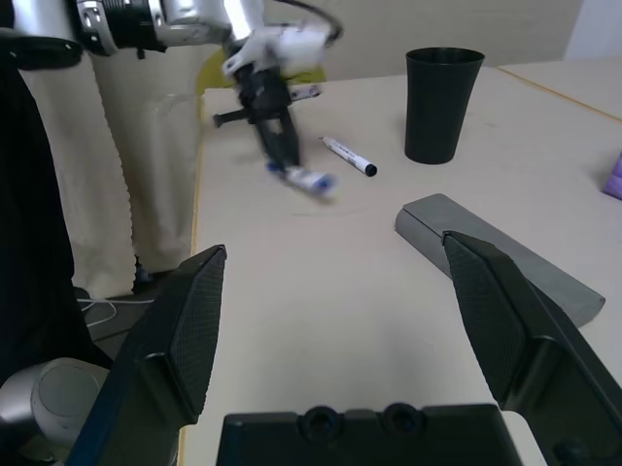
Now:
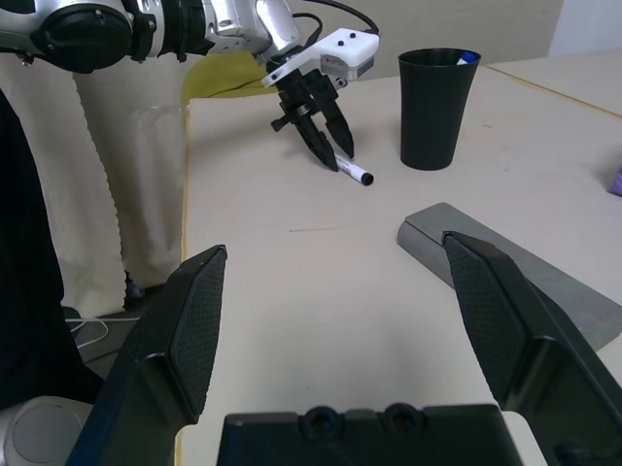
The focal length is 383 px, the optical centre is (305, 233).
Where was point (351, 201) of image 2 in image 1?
[355, 190]
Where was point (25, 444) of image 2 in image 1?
[49, 398]
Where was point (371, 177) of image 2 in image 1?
[375, 168]
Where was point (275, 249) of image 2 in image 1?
[282, 232]
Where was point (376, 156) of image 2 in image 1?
[381, 149]
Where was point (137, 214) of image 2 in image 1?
[148, 200]
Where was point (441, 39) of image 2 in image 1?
[454, 38]
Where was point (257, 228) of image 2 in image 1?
[265, 212]
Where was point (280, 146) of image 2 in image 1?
hidden
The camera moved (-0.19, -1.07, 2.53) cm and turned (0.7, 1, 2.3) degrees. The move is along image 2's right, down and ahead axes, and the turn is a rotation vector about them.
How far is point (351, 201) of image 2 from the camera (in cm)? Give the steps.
Match in image 1: (355, 190)
Lens distortion: small
Corrected for the turn = (355, 190) rotated by (-0.7, -1, -2.3) degrees = (346, 193)
Shift in y = 193 - 201 = -8 px, too small to triangulate
Estimated depth: about 40.2 cm
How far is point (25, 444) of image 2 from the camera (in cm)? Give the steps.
Match in image 1: (49, 398)
Lens distortion: small
Corrected for the turn = (49, 398) rotated by (-0.7, -1, -2.3) degrees = (45, 416)
Shift in y = 416 - 444 = -28 px
Pixels from centre = 416 - 233 = 183 px
Depth = (focal length * move down - pixels from centre * move ahead) / shift = (383 * (-1.07) - 183 * 2.53) / (-28) = (-409.81 - 462.99) / (-28) = -872.8 / (-28) = 31.2 cm
